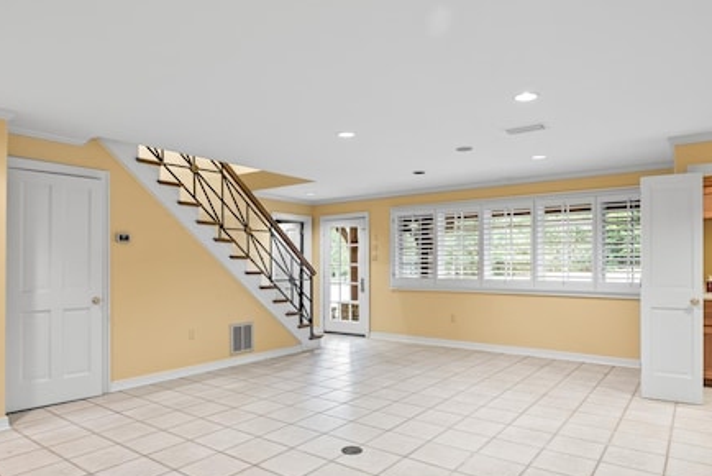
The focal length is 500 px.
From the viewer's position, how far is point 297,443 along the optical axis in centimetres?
352

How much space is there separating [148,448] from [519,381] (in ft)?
12.5

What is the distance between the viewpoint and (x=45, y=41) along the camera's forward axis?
2.75 metres

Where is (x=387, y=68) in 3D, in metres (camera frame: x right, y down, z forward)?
(0.19, -1.03, 3.14)

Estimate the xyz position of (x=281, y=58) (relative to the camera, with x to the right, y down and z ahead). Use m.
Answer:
(-0.44, -1.05, 3.00)

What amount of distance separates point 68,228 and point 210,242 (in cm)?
166

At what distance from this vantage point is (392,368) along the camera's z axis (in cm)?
610

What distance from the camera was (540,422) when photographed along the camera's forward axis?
3999 millimetres

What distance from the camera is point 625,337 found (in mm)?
6152

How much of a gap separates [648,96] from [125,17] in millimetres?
3455

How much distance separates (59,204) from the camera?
15.0 feet

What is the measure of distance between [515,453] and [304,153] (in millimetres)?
3545

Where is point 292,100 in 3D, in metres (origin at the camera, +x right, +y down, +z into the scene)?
(-0.47, -1.00, 3.74)

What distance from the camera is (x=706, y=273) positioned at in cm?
542

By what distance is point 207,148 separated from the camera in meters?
5.21

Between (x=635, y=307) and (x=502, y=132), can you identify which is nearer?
(x=502, y=132)

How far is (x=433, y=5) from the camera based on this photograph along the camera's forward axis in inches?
95.3

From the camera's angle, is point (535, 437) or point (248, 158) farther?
point (248, 158)

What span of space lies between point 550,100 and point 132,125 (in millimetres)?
3424

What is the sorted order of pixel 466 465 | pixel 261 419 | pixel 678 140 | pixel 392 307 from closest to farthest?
1. pixel 466 465
2. pixel 261 419
3. pixel 678 140
4. pixel 392 307

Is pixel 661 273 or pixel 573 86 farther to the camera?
pixel 661 273

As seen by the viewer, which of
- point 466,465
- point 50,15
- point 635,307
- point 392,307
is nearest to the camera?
point 50,15

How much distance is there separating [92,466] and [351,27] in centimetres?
308
